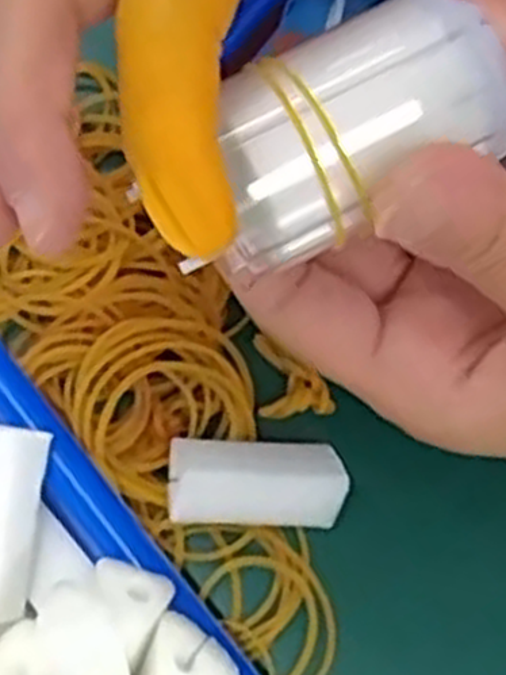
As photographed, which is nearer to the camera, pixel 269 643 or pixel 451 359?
pixel 451 359

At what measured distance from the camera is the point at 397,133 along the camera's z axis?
190mm

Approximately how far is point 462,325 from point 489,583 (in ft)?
0.28

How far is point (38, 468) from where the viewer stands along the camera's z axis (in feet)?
0.85

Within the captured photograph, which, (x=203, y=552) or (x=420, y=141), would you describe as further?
(x=203, y=552)

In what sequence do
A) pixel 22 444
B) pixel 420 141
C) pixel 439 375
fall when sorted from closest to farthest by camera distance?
pixel 420 141
pixel 439 375
pixel 22 444

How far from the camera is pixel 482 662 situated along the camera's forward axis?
28.1 cm

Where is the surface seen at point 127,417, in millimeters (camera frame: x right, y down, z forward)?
(-35, 22, 287)

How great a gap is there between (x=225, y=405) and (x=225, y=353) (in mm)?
14

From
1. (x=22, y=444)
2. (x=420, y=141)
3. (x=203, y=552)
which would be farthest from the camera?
(x=203, y=552)

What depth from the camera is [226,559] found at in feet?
0.93

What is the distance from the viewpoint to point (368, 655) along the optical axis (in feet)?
0.92

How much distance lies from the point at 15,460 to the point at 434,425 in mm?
103

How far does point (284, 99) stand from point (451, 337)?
2.72 inches

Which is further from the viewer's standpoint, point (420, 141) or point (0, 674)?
point (0, 674)

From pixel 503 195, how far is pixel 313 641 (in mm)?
142

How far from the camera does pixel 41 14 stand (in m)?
0.17

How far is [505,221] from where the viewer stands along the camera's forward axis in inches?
7.40

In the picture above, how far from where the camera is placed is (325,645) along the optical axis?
11.02 inches

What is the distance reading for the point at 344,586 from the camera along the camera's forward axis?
0.28m

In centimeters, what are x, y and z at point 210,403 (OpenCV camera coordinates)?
(-1.2, 1.8, 29.1)

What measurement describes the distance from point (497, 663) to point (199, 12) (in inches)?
7.40

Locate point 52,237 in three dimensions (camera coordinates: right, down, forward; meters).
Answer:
(-0.033, -0.017, 0.169)
